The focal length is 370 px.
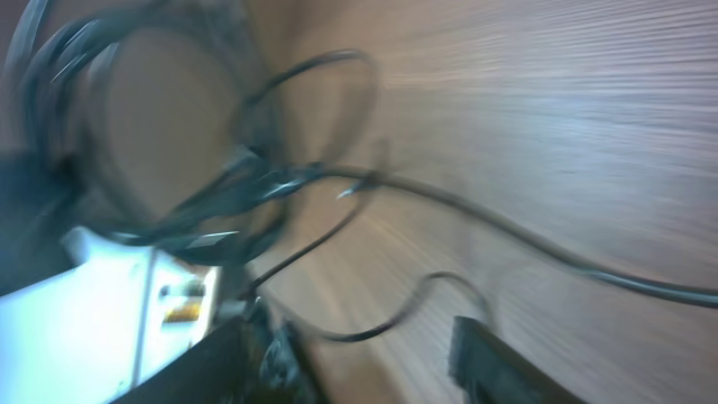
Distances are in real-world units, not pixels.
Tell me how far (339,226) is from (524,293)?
0.27 metres

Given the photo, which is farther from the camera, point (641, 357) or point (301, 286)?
point (301, 286)

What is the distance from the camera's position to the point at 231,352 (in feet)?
0.26

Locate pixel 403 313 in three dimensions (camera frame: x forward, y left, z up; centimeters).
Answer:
(32.1, -4.2, -9.9)

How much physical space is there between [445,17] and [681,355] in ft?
0.96

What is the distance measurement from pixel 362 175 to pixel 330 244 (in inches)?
4.31

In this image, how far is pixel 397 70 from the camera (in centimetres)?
38.4

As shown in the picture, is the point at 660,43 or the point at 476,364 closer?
the point at 476,364

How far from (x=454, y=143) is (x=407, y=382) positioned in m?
0.20

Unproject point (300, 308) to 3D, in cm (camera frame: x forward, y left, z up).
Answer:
(54.0, 8.2, -15.9)

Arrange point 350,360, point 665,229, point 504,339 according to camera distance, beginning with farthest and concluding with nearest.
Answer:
point 350,360, point 504,339, point 665,229

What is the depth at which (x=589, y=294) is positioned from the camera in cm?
18.5

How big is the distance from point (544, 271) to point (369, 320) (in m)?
0.20

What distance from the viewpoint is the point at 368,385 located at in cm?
35.2

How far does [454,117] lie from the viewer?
0.29 m

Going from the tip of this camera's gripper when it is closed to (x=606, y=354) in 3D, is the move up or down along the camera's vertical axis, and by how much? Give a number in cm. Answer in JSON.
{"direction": "down", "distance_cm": 4.0}

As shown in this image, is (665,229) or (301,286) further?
(301,286)

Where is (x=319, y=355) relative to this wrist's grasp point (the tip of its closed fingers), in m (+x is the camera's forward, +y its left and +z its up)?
(0.365, 0.046, -0.161)

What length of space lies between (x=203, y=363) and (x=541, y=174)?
212 millimetres

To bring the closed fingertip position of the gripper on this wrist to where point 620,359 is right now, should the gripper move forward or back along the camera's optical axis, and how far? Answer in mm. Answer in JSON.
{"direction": "forward", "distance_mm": 74}

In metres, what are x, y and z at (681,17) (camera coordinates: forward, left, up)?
(0.166, -0.150, 0.085)

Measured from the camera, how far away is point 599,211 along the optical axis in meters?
0.19

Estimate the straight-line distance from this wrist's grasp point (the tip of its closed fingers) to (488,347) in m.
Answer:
0.04

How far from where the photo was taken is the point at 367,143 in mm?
422

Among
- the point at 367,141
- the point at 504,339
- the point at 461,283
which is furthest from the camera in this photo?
the point at 367,141

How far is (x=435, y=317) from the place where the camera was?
284 mm

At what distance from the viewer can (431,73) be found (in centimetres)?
33.1
